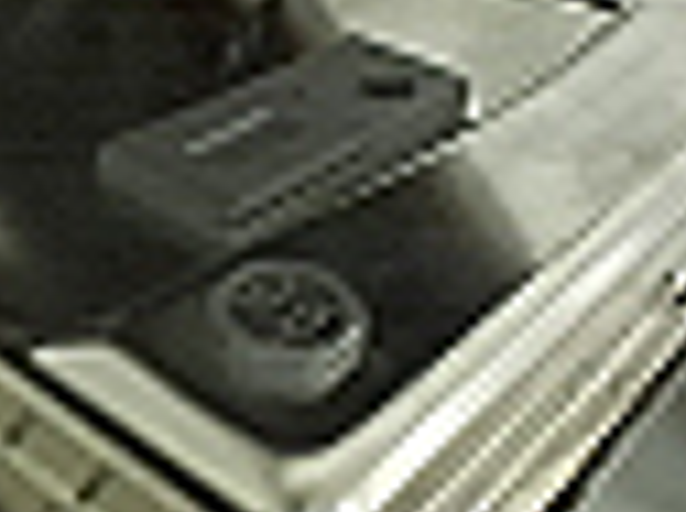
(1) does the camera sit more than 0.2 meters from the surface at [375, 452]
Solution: yep
